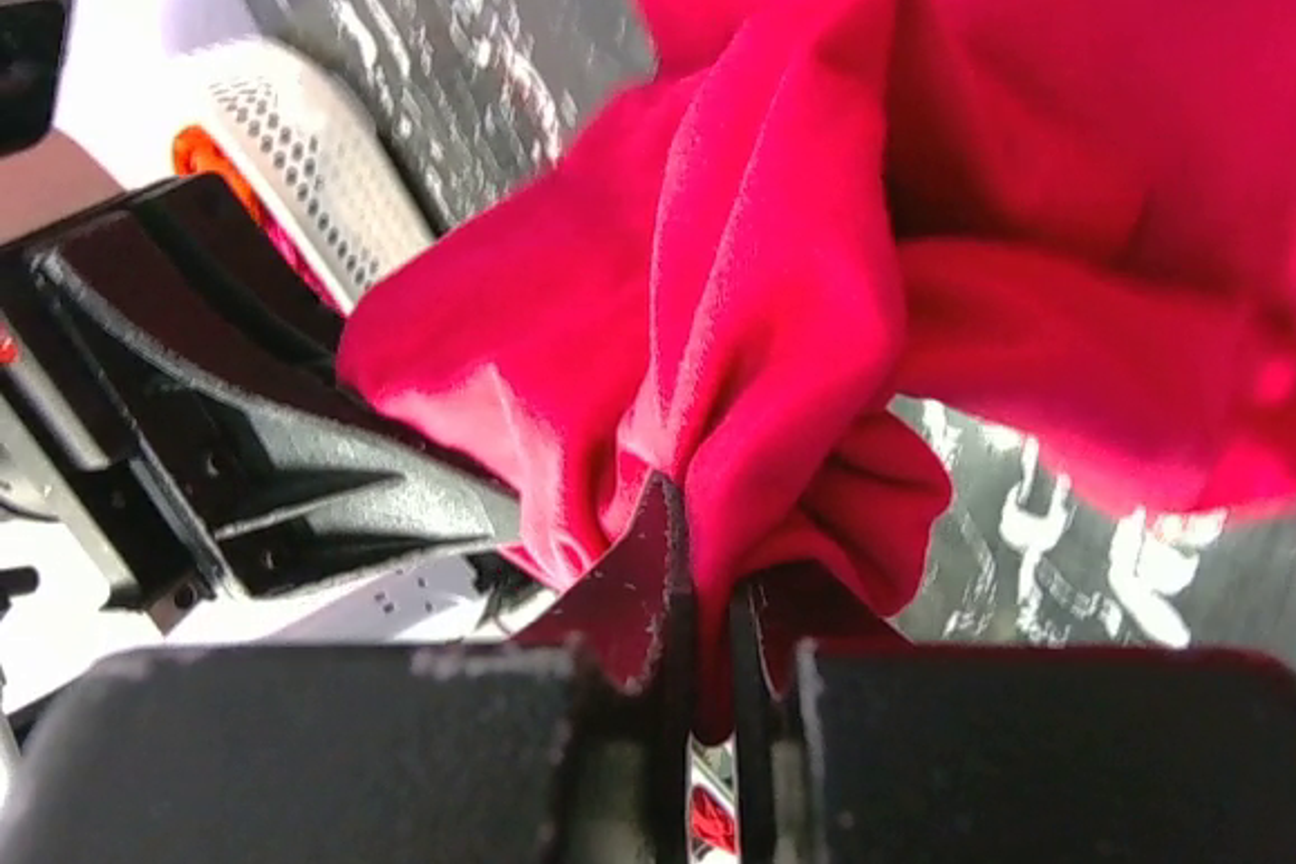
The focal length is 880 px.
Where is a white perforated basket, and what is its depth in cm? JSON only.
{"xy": [285, 119], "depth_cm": 54.8}
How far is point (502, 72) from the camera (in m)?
0.377
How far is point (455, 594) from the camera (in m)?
0.608
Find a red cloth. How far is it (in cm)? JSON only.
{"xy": [1032, 128], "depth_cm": 16.4}
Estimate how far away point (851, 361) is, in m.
0.109
